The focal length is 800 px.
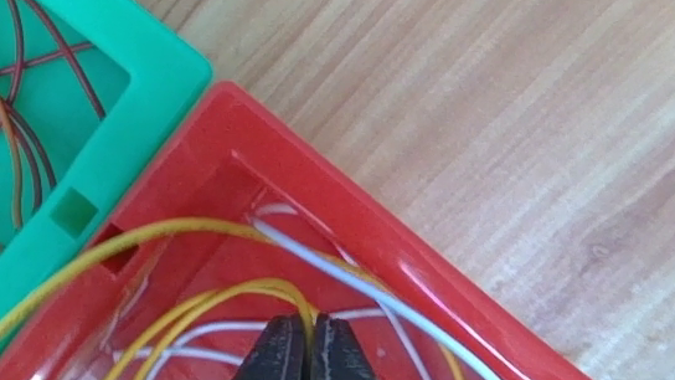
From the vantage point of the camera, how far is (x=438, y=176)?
0.214 metres

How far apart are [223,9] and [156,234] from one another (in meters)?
0.098

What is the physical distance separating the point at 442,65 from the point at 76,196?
0.112m

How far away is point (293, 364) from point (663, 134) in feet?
0.454

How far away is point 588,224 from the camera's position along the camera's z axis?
214 mm

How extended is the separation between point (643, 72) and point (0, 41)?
6.69 inches

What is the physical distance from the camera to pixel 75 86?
0.700 ft

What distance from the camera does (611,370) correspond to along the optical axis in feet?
0.698

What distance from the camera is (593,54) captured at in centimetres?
21.4

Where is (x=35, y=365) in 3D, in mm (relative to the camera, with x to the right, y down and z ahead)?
(-53, 31, 137)

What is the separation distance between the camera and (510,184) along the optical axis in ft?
0.702

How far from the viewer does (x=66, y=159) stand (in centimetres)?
21.3

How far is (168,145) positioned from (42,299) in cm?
3.5

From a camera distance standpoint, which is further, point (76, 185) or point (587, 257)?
point (587, 257)

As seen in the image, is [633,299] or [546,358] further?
[633,299]

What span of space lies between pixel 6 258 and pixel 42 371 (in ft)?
0.069

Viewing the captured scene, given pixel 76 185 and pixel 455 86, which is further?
pixel 455 86

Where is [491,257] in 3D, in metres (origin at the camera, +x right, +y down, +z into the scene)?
(0.041, 0.018, 0.214)

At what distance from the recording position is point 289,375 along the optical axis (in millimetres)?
112

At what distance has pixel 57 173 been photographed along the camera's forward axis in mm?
213

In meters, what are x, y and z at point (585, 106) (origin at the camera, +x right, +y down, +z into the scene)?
(0.065, -0.022, 0.214)
